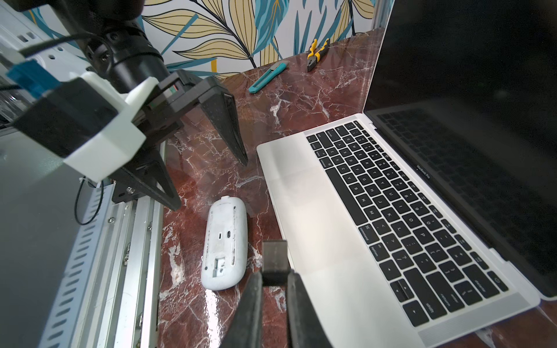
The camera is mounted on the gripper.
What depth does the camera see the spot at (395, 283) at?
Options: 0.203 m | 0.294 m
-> 0.203 m
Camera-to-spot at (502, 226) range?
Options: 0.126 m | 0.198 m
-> 0.198 m
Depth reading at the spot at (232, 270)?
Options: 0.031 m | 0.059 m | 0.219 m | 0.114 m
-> 0.219 m
